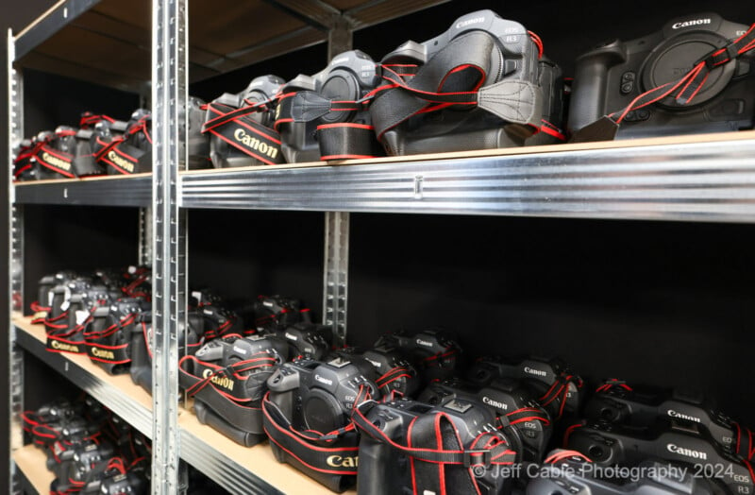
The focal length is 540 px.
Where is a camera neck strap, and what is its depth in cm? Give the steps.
Location: (457, 88)
Opposite edges: (376, 97), (536, 86)
Apparent size = √((536 - 376)² + (97 - 86)²) = 160 px
Actual size ≈ 13.1 cm
Distance from the camera = focal length × actual size / apparent size = 540 × 13.1 / 160 = 44.2 cm
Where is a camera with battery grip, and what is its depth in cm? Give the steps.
Location: (470, 90)
Opposite edges: (372, 116), (557, 67)
Apparent size = √((557 - 372)² + (116 - 67)²) = 191 px
Actual size ≈ 15.9 cm
Distance from the camera = focal length × actual size / apparent size = 540 × 15.9 / 191 = 45.0 cm
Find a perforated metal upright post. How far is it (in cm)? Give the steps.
Location: (337, 222)
Opposite edges: (337, 15), (337, 341)
Apparent size = 341 - 15 = 326 px
Actual size ≈ 58.4 cm
Distance from the camera = focal length × actual size / apparent size = 540 × 58.4 / 326 = 96.7 cm
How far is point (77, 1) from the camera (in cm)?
88.1
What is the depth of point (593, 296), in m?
0.694
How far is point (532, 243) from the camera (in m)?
0.740
